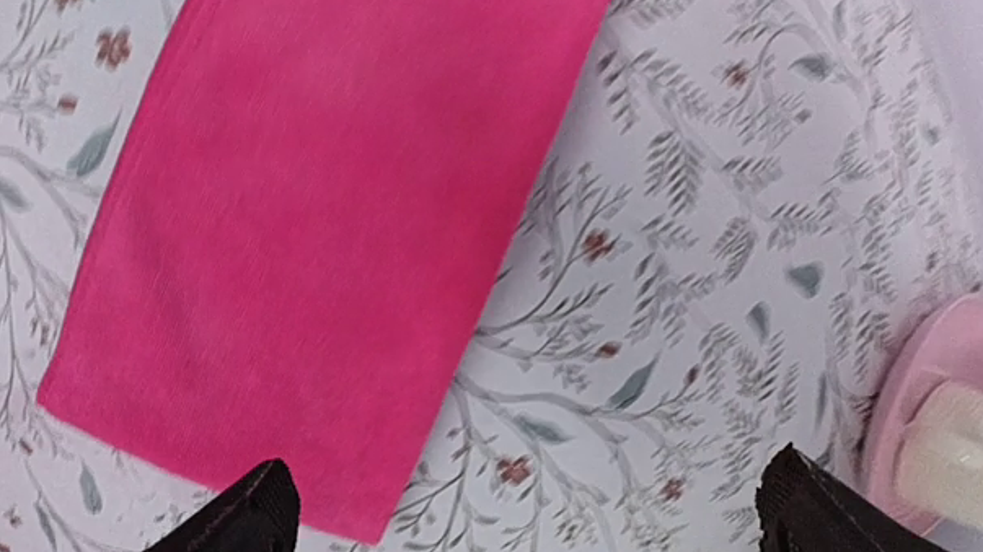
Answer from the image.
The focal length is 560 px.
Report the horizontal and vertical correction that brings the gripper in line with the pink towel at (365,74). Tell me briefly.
Slide 0.059 m left and 0.049 m up.
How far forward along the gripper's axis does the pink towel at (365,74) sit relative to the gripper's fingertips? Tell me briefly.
Around 0.139 m forward.
